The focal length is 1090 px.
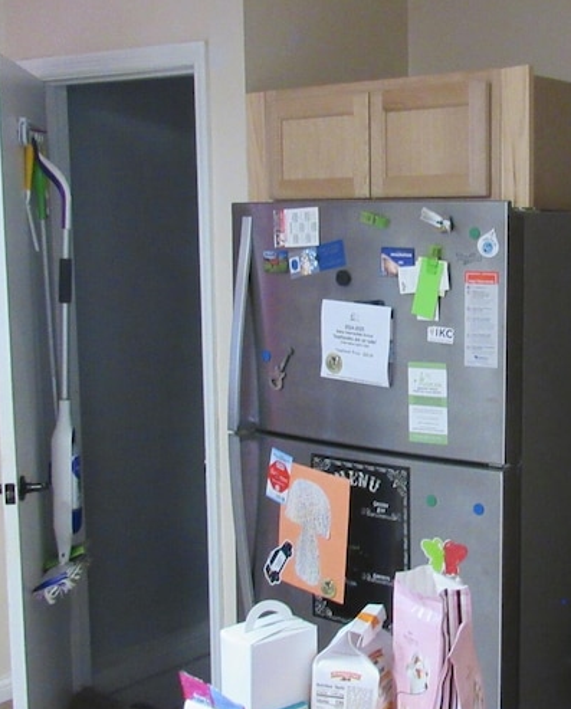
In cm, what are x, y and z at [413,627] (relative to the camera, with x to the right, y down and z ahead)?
(16, 35, 140)

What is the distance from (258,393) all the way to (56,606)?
1.21 m

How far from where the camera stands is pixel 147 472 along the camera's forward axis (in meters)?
4.01

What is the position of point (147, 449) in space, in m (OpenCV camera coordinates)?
(-0.51, 0.35, 4.01)

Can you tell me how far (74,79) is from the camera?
10.9 ft

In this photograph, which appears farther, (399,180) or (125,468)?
(125,468)

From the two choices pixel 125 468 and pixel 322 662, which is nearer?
pixel 322 662

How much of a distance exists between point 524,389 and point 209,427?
1.02 m

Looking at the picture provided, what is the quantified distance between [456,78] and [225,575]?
1.53m

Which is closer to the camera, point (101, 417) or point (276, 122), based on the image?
point (276, 122)

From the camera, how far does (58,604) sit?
11.5ft

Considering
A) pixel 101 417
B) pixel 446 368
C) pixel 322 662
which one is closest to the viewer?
pixel 322 662

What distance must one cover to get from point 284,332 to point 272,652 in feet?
4.44

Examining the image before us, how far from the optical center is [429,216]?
2.42m

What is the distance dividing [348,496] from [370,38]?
1564 mm

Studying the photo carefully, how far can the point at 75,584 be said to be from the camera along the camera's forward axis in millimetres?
3388

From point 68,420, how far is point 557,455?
1413mm

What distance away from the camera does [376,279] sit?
8.29ft

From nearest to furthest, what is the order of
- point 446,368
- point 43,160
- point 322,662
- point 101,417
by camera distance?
point 322,662 → point 446,368 → point 43,160 → point 101,417

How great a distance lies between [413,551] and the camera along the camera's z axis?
252 cm

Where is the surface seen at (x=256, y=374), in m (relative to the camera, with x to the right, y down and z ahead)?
(-0.07, 0.05, 2.77)

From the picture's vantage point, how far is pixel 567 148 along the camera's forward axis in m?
2.70

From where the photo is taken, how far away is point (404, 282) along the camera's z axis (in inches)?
97.5
